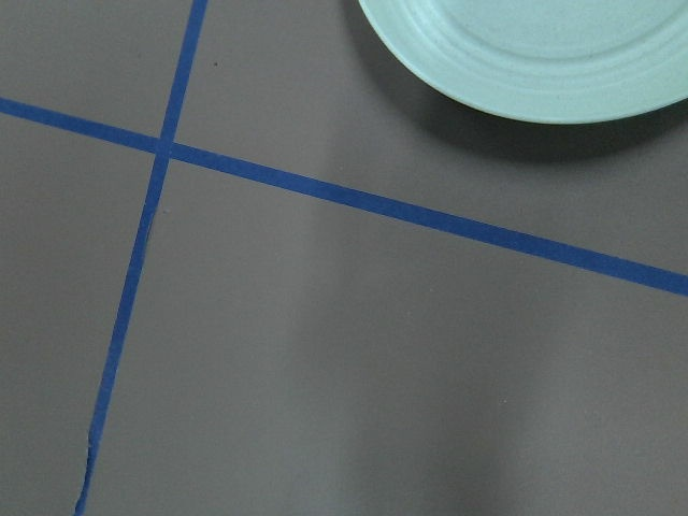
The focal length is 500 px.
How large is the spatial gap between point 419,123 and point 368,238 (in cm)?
7.1

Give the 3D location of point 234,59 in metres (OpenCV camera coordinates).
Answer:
(-0.066, -0.120, 0.302)

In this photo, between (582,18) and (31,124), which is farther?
(31,124)

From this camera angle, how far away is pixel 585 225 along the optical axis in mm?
260

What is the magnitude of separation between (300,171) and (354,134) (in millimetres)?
38

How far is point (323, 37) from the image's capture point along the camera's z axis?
289 millimetres

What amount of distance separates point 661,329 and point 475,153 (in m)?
0.132

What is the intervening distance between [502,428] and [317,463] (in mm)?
110

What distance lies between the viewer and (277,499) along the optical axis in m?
0.304

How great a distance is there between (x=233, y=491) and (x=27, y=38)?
1.087 feet

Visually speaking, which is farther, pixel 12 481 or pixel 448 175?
pixel 12 481

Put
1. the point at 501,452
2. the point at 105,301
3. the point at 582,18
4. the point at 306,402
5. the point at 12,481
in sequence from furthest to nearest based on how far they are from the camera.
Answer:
the point at 12,481 → the point at 105,301 → the point at 306,402 → the point at 501,452 → the point at 582,18

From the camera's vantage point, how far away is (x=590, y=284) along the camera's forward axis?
0.260 meters

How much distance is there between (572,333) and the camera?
0.263 metres

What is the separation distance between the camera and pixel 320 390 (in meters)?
0.296

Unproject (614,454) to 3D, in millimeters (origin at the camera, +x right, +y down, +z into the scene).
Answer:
(142, 104, 260)

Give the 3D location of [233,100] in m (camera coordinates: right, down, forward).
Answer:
(-0.067, -0.095, 0.303)

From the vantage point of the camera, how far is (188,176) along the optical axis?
31.1cm

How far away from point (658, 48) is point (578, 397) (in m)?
0.180

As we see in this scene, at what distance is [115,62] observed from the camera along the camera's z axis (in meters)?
0.320

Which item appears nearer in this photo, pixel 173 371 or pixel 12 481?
pixel 173 371

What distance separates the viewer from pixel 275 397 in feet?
0.992

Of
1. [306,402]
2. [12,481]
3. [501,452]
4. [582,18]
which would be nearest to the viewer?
[582,18]
